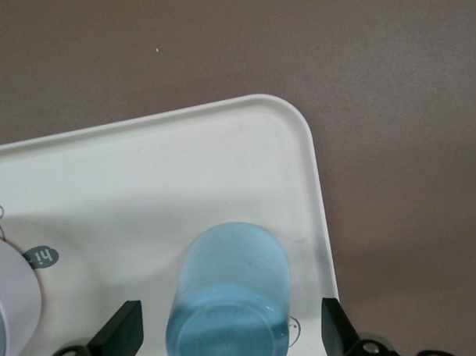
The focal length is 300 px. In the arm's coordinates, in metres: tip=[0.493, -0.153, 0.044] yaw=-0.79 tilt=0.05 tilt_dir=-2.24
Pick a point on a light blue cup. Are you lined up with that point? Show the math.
Light blue cup: pixel (228, 322)
Where the gripper would land: (233, 305)
Error right in the image ≈ 0.001 m
Error up in the image ≈ 0.012 m (as if seen from straight overhead; perspective puts the point's pixel below the landing spot)
Image right, in the arm's axes = (cos(yaw), sin(yaw)) = (cos(-0.79), sin(-0.79)) = (0.704, -0.710)
Image up, in the arm's axes = (-sin(yaw), cos(yaw)) = (0.710, 0.704)
Move = error right × image right + error up × image up = 0.001 × (0.704, -0.710) + 0.012 × (0.710, 0.704) = (0.009, 0.008) m
Target = tip + move = (0.493, -0.153) + (0.009, 0.008) = (0.502, -0.145) m
Length of the move = √(0.009² + 0.008²) = 0.012 m
Lined up (within 0.02 m)? 0.012 < 0.02, so yes
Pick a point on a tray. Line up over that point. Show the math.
Tray: pixel (106, 204)
Where the gripper would land: (233, 305)
Error right in the image ≈ -0.089 m
Error up in the image ≈ 0.048 m
Image right, in the arm's axes = (cos(yaw), sin(yaw)) = (cos(-0.79), sin(-0.79)) = (0.704, -0.710)
Image up, in the arm's axes = (-sin(yaw), cos(yaw)) = (0.710, 0.704)
Move = error right × image right + error up × image up = -0.089 × (0.704, -0.710) + 0.048 × (0.710, 0.704) = (-0.029, 0.097) m
Target = tip + move = (0.493, -0.153) + (-0.029, 0.097) = (0.464, -0.056) m
Length of the move = √((-0.029)² + 0.097²) = 0.101 m
Lined up before the move (within 0.02 m)? 0.101 ≥ 0.02, so no
